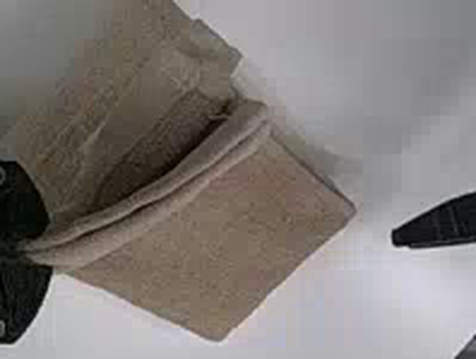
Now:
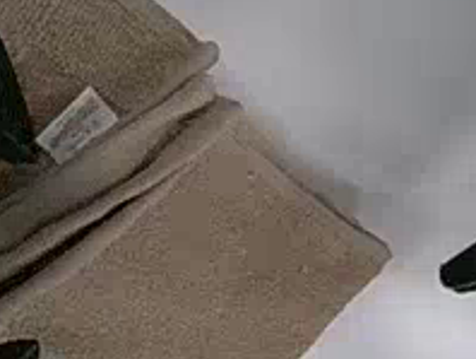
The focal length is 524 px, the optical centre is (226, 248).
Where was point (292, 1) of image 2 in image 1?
[306, 9]
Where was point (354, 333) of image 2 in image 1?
[325, 271]
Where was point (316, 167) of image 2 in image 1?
[309, 137]
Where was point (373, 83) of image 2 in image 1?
[363, 74]
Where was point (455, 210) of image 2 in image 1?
[419, 179]
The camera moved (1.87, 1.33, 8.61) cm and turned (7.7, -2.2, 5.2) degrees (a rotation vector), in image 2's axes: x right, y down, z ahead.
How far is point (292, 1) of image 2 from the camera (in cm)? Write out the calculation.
In image 1: (306, 9)
Lens distortion: small
Corrected for the turn = (306, 9) rotated by (-7.7, 2.2, -5.2) degrees = (304, 82)
Disparity in y = 82 - 1 = 81 px
Pixels from centre = 82 - 248 = -166 px
Depth = (focal length * move down - pixels from centre * move ahead) / disparity = (524 * 1.33 - (-166) * 8.61) / 81 = (696.92 - (-1429.26)) / 81 = 2126.18 / 81 = 26.2 cm
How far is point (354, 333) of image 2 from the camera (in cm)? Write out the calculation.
In image 1: (325, 271)
Lens distortion: small
Corrected for the turn = (325, 271) rotated by (-7.7, 2.2, -5.2) degrees = (353, 333)
Disparity in x = 353 - 354 = -1 px, too small to triangulate
Depth ≈ 42.8 cm
